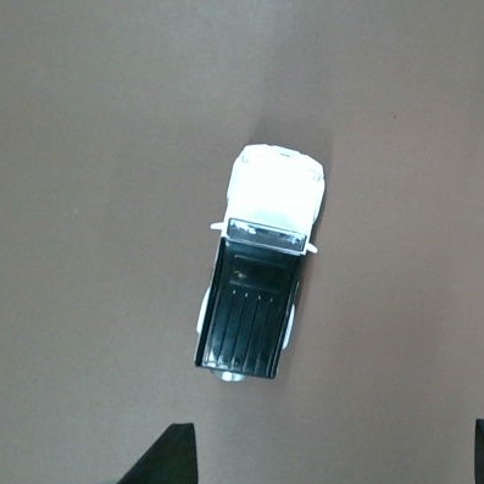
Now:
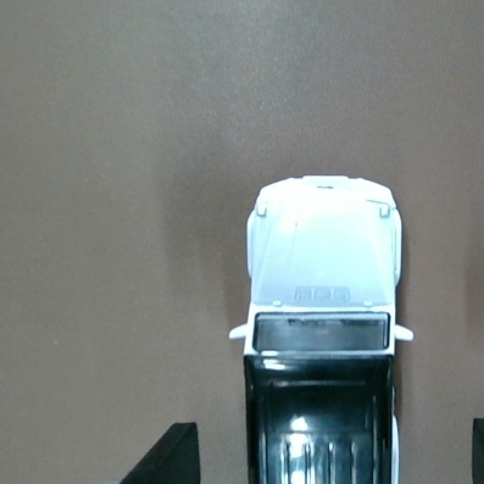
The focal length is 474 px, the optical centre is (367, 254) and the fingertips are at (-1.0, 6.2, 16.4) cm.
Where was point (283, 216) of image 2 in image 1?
[256, 165]
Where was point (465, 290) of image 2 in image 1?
[353, 239]
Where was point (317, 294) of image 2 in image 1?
[268, 215]
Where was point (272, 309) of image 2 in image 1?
[240, 217]
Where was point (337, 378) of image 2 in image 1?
[271, 260]
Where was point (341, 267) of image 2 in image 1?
[284, 203]
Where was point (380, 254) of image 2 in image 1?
[309, 201]
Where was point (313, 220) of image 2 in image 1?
[274, 172]
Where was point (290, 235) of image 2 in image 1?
[258, 178]
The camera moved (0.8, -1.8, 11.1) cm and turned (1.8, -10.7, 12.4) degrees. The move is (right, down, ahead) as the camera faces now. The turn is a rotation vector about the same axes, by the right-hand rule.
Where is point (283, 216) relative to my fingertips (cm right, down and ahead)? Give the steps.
Same point in image 1: (256, 165)
Lens distortion: small
Corrected for the turn = (256, 165) rotated by (-1.8, 10.7, -12.4) degrees = (332, 198)
Disparity in x = 332 - 283 = 49 px
Pixels from centre = 332 - 367 = -35 px
Depth = (focal length × move right - pixels from centre × move ahead) / disparity = (474 × 0.8 - (-35) × 11.1) / 49 = (379.2 - (-388.5)) / 49 = 767.7 / 49 = 15.7 cm
Right of the camera = (x - centre x) × depth / focal length = (283 - 367) × 15.7 / 474 = -2.8 cm
Down from the camera = (y - centre y) × depth / focal length = (216 - 254) × 15.7 / 474 = -1.3 cm
From the fingertips = (right, down, depth) - fingertips = (-2.8, -1.3, 15.7) - (-1.0, 6.2, 16.4) = (-1.8, -7.5, -0.7) cm
Between the fingers? no
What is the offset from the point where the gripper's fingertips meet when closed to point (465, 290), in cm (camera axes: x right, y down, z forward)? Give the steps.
Same point in image 1: (353, 239)
Lens distortion: small
Corrected for the turn = (353, 239) rotated by (-1.8, 10.7, -12.4) degrees = (440, 247)
Disparity in y = 247 - 290 = -43 px
Pixels from centre = 247 - 254 = -7 px
Depth = (focal length × move down - pixels from centre × move ahead) / disparity = (474 × (-1.8) - (-7) × 11.1) / (-43) = (-853.2 - (-77.7)) / (-43) = -775.5 / (-43) = 18.0 cm
Right of the camera = (x - centre x) × depth / focal length = (465 - 367) × 18.0 / 474 = 3.7 cm
Down from the camera = (y - centre y) × depth / focal length = (290 - 254) × 18.0 / 474 = 1.4 cm
From the fingertips = (right, down, depth) - fingertips = (3.7, 1.4, 18.0) - (-1.0, 6.2, 16.4) = (4.7, -4.8, 1.6) cm
Between the fingers? no
